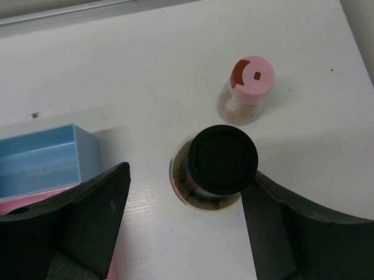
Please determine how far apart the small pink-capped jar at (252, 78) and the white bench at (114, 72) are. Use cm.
It's about 22.7 centimeters.
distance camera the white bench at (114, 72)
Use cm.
Depth: 38.3 centimeters.
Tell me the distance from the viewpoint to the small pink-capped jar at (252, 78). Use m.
0.261 meters.
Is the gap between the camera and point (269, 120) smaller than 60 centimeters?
Yes.
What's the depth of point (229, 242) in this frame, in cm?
Maybe 32.9 centimeters.
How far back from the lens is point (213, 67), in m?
0.379 meters.
